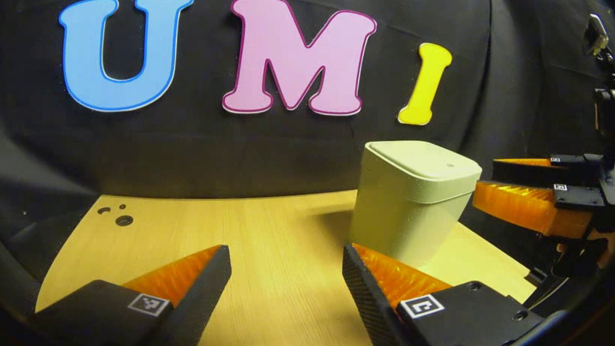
how far is it the wooden counter at x=267, y=287 to the pale green plastic garbage bin at x=411, y=200
Answer:
About 32.3 cm.
Which is nearest the camera out of point x=241, y=120 and the pale green plastic garbage bin at x=411, y=200?
Answer:
The pale green plastic garbage bin at x=411, y=200.
please estimate depth for point x=254, y=188
Answer:
About 67.5 cm.
Need depth of the wooden counter at x=267, y=287 from the camera.
Answer:
About 42.5 cm.
whats closer to the camera point x=403, y=5 or point x=460, y=96
Answer:
Point x=403, y=5.
Point x=192, y=160 vs point x=310, y=5: is the first one farther from the camera? Yes or no?
Answer:
Yes.
Could you estimate how far point x=102, y=176 is from the camera?
Answer:
About 49.4 cm.
Judging from the image, how far is point x=192, y=160 from point x=254, y=188?
Answer:
About 19.9 cm.
